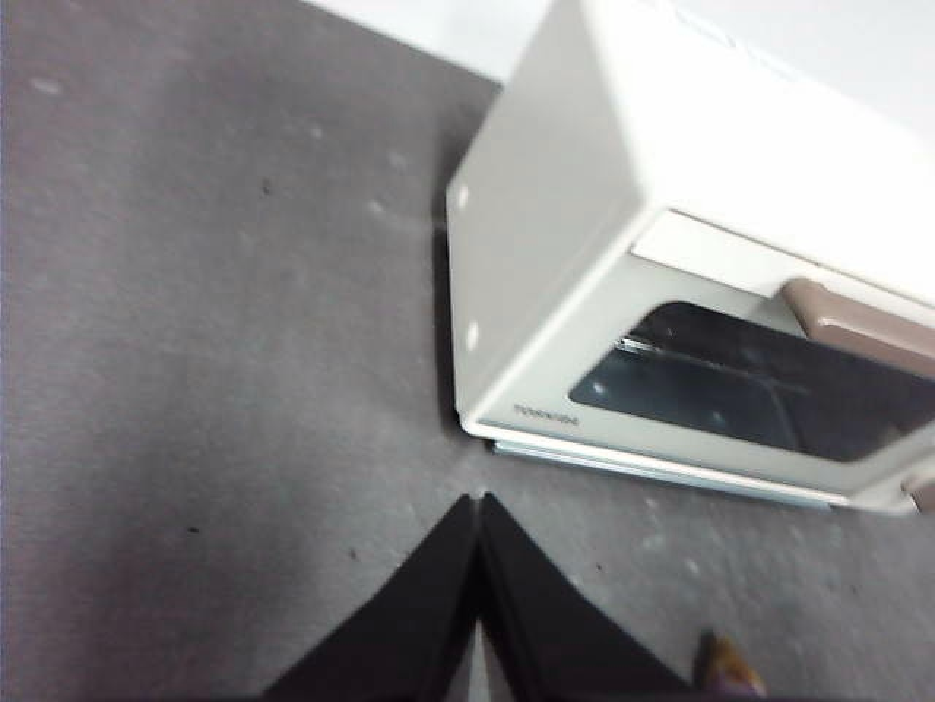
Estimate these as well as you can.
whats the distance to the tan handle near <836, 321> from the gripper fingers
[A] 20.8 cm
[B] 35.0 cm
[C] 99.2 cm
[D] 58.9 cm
A

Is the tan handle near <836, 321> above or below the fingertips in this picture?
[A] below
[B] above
B

